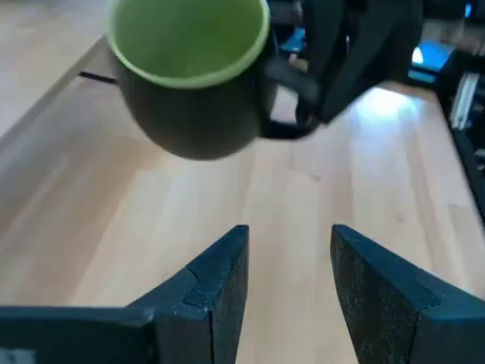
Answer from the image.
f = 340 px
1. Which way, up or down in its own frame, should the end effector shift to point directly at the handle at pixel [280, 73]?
up
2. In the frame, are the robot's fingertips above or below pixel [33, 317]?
above
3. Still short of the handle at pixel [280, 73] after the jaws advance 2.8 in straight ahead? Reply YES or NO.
YES
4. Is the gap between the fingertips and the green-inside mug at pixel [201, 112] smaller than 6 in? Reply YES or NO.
YES
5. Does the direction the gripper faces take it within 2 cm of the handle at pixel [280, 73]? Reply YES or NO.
NO
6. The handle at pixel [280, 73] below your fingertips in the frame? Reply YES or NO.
NO
